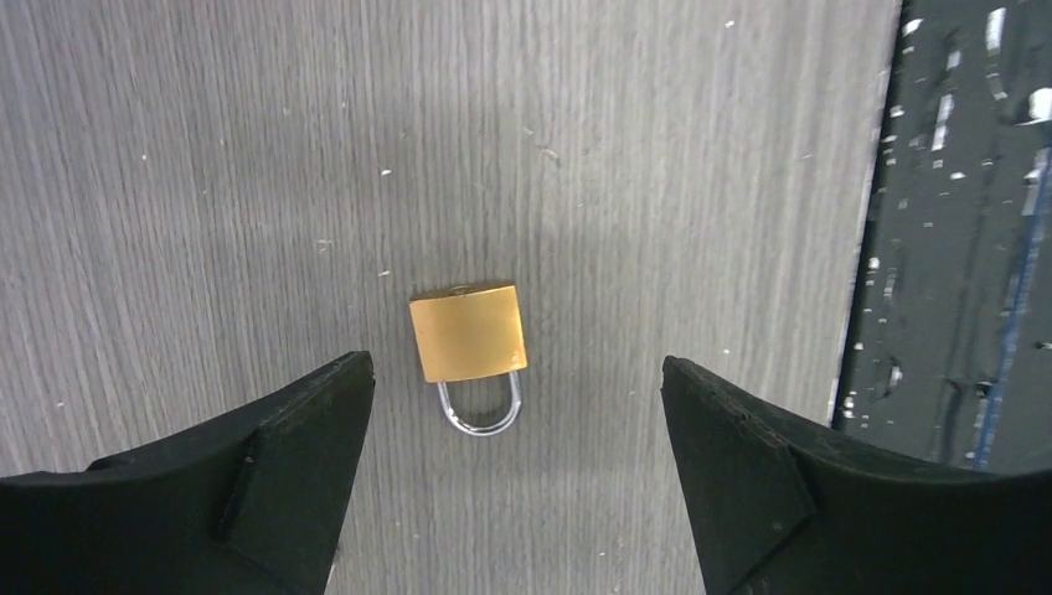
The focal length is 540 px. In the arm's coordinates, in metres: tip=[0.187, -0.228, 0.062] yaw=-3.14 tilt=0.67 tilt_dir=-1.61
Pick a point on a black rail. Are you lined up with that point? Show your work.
Black rail: pixel (954, 247)
Going straight down, the gripper lands at: (512, 332)
Offset right in the image ≈ 0.166 m
Offset up in the image ≈ 0.028 m
Image right, in the arm's axes = (cos(yaw), sin(yaw)) = (cos(-3.14), sin(-3.14)) = (-1.000, -0.002)
Image up, in the arm's axes = (-sin(yaw), cos(yaw)) = (0.002, -1.000)
Move = offset right × image right + offset up × image up = 0.166 × (-1.000, -0.002) + 0.028 × (0.002, -1.000) = (-0.166, -0.028) m
Goal = tip + move = (0.187, -0.228) + (-0.166, -0.028) = (0.021, -0.256) m
Length of the move = √((-0.166)² + (-0.028)²) = 0.168 m
Lined up (within 0.02 m)? 0.168 ≥ 0.02, so no
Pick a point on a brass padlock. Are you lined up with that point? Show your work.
Brass padlock: pixel (469, 334)
Going straight down, the gripper lands at: (512, 332)
Offset right in the image ≈ -0.014 m
Offset up in the image ≈ 0.000 m
Image right, in the arm's axes = (cos(yaw), sin(yaw)) = (cos(-3.14), sin(-3.14)) = (-1.000, -0.002)
Image up, in the arm's axes = (-sin(yaw), cos(yaw)) = (0.002, -1.000)
Move = offset right × image right + offset up × image up = -0.014 × (-1.000, -0.002) + 0.000 × (0.002, -1.000) = (0.014, 0.000) m
Goal = tip + move = (0.187, -0.228) + (0.014, 0.000) = (0.201, -0.228) m
Length of the move = √(0.014² + 0.000²) = 0.014 m
Lined up (within 0.02 m)? 0.014 < 0.02, so yes
